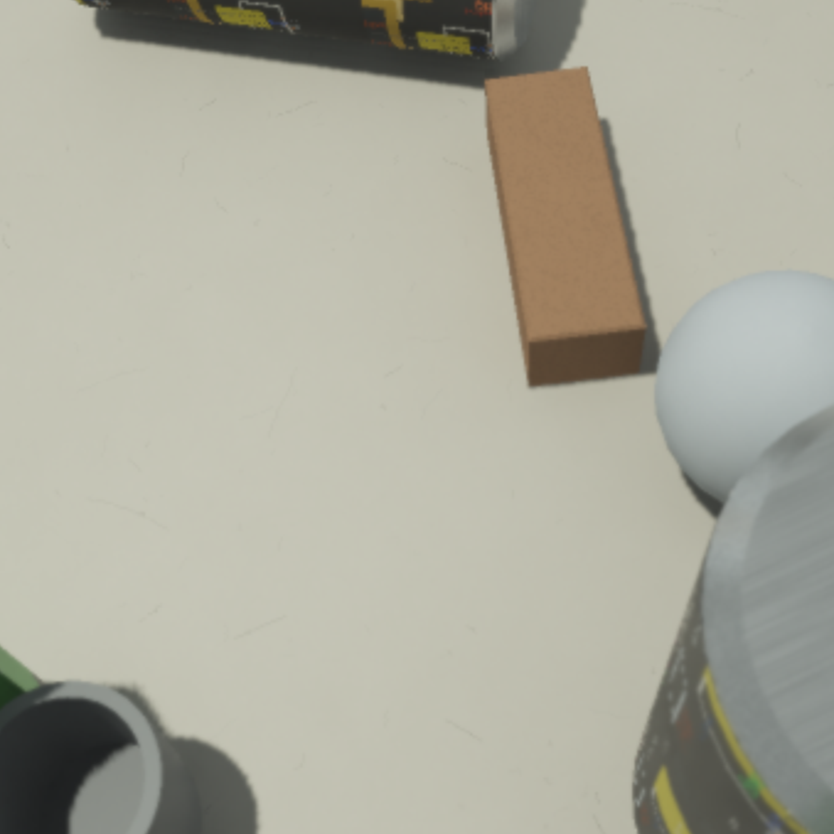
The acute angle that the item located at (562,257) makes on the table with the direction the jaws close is 85 degrees.
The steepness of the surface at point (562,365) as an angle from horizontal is 90 degrees.
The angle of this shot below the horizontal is 63 degrees.
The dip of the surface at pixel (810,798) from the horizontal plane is 45 degrees.
